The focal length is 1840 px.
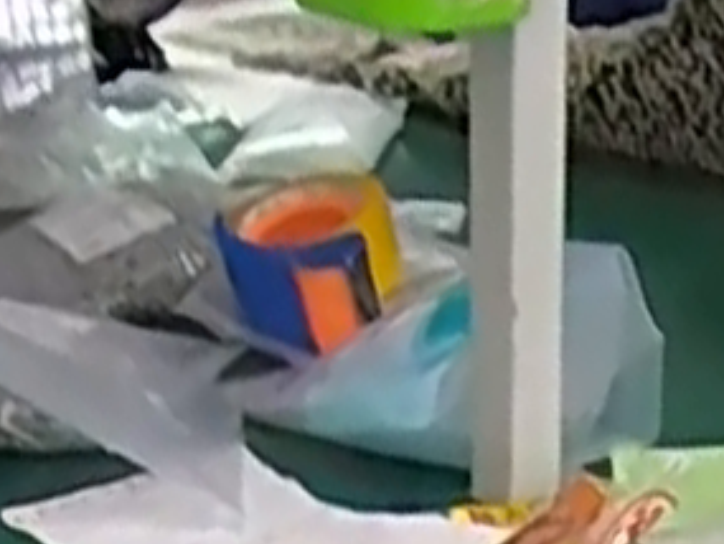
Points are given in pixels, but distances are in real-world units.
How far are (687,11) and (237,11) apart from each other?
1.031 m

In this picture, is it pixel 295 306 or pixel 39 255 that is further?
pixel 39 255

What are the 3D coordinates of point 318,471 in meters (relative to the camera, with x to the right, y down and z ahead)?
(-0.022, 0.101, 0.928)

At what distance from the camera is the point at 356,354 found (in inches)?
36.98

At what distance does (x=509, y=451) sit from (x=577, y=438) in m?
0.060

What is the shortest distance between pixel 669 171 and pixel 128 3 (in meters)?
0.899

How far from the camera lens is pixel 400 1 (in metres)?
0.745

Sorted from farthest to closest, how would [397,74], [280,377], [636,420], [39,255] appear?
[397,74] → [39,255] → [280,377] → [636,420]

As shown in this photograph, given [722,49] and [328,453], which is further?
[722,49]

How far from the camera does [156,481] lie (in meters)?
0.929

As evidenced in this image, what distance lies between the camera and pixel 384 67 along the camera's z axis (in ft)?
6.291

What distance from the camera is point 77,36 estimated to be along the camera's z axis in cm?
191.7

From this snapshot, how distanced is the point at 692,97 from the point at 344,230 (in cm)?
55.2

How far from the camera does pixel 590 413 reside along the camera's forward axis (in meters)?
0.910

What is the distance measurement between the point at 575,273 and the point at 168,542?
0.230 m

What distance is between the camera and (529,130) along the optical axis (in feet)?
2.689

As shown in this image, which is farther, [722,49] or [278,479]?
[722,49]

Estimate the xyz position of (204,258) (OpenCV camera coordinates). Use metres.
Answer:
(-0.109, -0.010, 1.269)

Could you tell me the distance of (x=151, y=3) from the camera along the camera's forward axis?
2.333 m

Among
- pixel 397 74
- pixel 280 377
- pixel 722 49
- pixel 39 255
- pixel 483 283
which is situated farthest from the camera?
pixel 397 74

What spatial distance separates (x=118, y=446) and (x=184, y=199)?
33.8 cm

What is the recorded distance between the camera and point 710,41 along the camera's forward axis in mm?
1500

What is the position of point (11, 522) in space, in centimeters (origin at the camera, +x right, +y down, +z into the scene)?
(-16.8, 12.0, 87.6)
